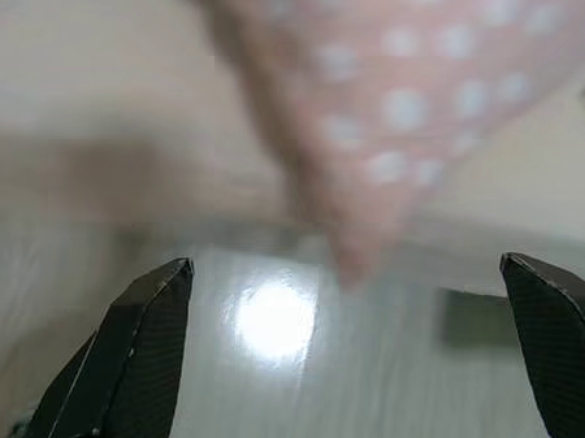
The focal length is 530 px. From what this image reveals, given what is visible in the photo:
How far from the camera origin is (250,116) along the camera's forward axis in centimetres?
26.1

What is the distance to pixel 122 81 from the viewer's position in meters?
0.26

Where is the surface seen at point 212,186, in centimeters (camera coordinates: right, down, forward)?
(-4.6, -1.9, 30.4)

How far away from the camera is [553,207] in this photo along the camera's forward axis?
28.7 centimetres

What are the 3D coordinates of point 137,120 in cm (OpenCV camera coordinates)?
(-8.0, -5.1, 26.9)

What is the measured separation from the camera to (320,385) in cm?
65.3

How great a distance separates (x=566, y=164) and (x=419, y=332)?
0.44 m

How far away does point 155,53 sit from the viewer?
25.3cm

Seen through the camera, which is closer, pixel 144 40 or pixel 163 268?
pixel 163 268

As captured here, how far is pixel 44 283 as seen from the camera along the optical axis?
601mm

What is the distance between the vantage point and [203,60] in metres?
0.26

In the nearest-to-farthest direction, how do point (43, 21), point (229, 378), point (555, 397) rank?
point (555, 397), point (43, 21), point (229, 378)

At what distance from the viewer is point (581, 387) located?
0.08 m

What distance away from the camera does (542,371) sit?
0.317ft

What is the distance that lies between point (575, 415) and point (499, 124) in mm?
201

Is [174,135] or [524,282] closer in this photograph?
[524,282]

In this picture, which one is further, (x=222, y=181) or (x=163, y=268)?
(x=222, y=181)

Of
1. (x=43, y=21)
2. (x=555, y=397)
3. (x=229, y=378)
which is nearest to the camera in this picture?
(x=555, y=397)

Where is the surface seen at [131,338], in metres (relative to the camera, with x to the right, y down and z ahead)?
(-0.025, 0.018, 0.082)

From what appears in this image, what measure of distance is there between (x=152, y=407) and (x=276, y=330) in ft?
1.88

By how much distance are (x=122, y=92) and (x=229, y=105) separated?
0.175 feet

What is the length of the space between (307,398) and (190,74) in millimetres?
493

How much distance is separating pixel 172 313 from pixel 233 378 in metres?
0.57
